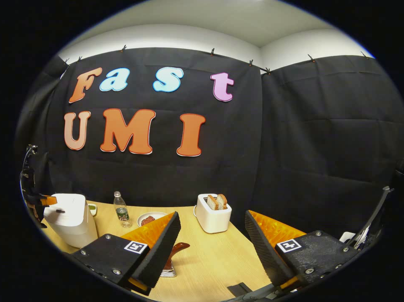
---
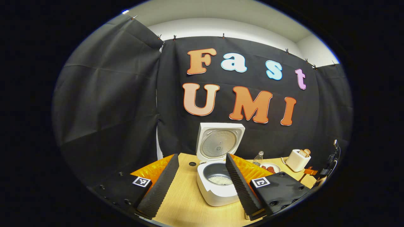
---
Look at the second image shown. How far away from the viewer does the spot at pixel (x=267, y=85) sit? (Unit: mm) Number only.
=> 725
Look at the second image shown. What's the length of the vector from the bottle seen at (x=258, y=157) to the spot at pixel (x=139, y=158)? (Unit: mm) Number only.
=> 940
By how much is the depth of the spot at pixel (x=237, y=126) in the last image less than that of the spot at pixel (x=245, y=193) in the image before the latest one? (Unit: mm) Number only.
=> 549
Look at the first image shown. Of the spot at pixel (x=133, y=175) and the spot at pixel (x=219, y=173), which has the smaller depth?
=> spot at pixel (x=133, y=175)
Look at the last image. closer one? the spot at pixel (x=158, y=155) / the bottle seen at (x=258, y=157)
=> bottle seen at (x=258, y=157)
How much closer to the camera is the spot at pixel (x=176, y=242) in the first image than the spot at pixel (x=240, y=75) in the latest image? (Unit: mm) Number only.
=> 318
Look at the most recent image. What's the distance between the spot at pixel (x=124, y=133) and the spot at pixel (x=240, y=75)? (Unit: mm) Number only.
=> 1071
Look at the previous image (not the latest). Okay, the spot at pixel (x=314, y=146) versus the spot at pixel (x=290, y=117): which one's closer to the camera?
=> spot at pixel (x=314, y=146)
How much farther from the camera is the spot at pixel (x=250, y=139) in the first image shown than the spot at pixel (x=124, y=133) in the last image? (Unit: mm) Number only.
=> 423
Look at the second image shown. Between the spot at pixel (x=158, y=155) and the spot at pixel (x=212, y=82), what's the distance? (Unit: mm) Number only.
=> 1063
